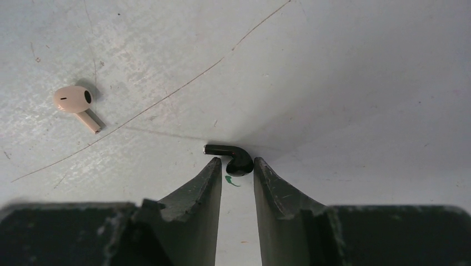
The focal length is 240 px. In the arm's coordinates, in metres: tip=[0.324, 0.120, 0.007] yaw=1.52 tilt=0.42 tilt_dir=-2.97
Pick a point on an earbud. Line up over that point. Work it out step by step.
Earbud: pixel (73, 96)
Where the gripper would land: (236, 161)
Gap right in the picture ≈ -0.088 m
Gap up in the picture ≈ 0.044 m
Picture right, in the arm's axes = (cos(yaw), sin(yaw)) = (cos(1.52), sin(1.52)) = (0.051, 0.999)
Picture up, in the arm's axes = (-sin(yaw), cos(yaw)) = (-0.999, 0.051)
Move = gap right × picture right + gap up × picture up = -0.088 × (0.051, 0.999) + 0.044 × (-0.999, 0.051) = (-0.048, -0.086) m
Target = tip + move = (0.324, 0.120) + (-0.048, -0.086) = (0.276, 0.034) m
Length of the move = √((-0.048)² + (-0.086)²) = 0.098 m
Lined up before moving (within 0.02 m)? 0.098 ≥ 0.02, so no
